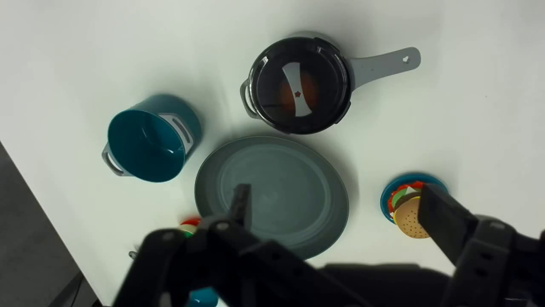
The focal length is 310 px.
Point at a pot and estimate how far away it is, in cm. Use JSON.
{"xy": [383, 67], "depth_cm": 33.6}
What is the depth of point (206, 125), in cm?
49.8
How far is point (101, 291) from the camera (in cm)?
77.3
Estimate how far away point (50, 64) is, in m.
0.491
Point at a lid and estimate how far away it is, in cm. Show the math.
Pixel: (271, 80)
Edges: (249, 89), (349, 81)
Span in the image = √((349 - 249)² + (89 - 81)²) = 100 px
Real span ≈ 11.0 cm
Depth = focal length × real span / span in the image = 310 × 11.0 / 100 = 34.1 cm
